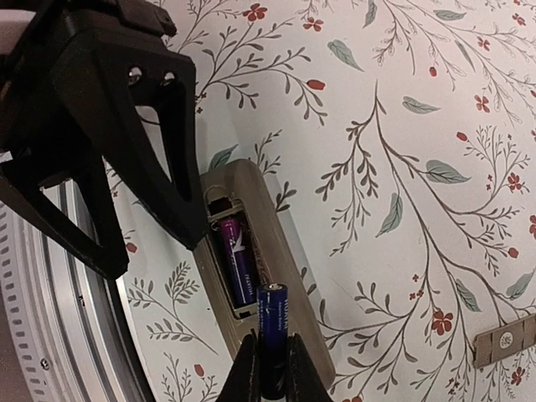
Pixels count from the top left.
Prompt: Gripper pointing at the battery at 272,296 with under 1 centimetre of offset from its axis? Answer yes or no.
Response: no

